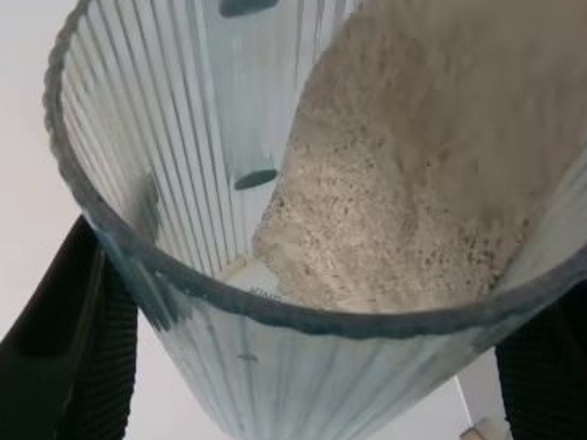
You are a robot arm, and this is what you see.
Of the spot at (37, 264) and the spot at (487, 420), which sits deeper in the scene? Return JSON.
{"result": "spot at (487, 420)"}
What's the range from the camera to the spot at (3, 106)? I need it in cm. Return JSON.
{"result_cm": 37.5}
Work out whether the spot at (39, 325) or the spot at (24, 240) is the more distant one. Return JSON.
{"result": "spot at (24, 240)"}
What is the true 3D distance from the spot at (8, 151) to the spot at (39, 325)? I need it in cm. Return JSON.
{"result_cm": 37.3}
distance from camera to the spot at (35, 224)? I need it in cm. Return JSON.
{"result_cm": 44.0}
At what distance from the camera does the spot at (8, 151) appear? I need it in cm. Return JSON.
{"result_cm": 39.6}
